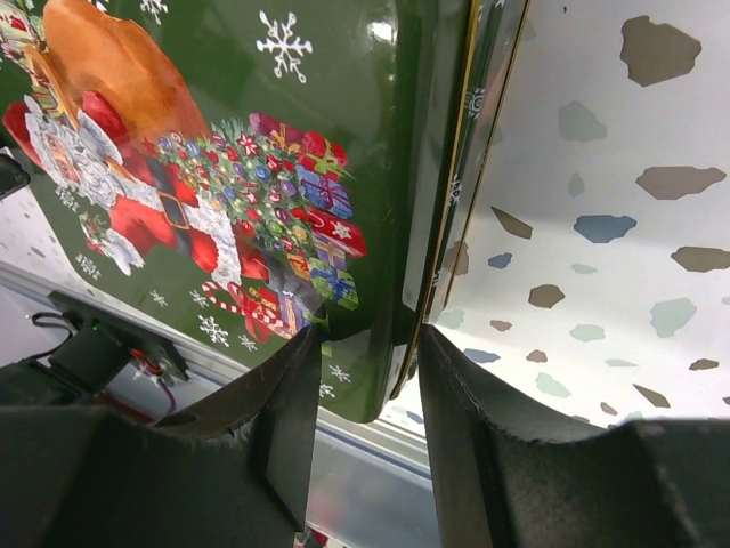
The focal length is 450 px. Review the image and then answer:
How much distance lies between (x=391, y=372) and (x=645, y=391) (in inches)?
4.75

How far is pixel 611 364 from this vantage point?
0.639 ft

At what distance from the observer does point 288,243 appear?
0.125 meters

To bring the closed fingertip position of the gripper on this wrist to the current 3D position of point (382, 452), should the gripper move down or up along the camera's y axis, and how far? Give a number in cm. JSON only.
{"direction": "down", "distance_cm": 13.3}

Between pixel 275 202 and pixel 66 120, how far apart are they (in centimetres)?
8.0

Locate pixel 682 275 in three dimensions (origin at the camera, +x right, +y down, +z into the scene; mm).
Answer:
(105, -2, 151)

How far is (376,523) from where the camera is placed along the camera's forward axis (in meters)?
0.560

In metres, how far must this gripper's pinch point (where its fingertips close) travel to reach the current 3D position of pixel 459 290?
0.072

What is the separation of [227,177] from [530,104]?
92mm

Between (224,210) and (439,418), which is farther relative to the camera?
(224,210)

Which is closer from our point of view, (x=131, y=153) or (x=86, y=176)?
(x=131, y=153)

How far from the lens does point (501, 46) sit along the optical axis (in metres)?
0.110

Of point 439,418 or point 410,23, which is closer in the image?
point 410,23

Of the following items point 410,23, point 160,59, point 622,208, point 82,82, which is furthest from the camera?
point 622,208

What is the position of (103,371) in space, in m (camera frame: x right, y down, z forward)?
(-0.291, 0.097, 0.477)

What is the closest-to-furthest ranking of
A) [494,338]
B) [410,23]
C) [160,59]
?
[410,23] < [160,59] < [494,338]

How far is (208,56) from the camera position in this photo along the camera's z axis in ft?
0.313

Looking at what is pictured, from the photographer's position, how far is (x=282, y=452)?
8.2 cm

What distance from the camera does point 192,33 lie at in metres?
0.094

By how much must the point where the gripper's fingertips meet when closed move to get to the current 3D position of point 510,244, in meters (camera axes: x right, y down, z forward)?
(0.055, -0.032, 0.027)

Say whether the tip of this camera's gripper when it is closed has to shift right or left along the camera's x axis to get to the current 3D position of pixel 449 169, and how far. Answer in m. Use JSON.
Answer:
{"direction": "right", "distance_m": 0.020}

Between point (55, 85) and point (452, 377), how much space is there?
138 millimetres

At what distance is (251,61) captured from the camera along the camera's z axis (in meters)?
0.091

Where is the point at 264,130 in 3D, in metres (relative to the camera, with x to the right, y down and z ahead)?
(-0.025, -0.034, 0.101)

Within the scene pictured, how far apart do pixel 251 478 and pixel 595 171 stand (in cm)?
13.2

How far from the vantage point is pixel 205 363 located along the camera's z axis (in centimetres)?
45.6

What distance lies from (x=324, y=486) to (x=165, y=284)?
44.8 centimetres
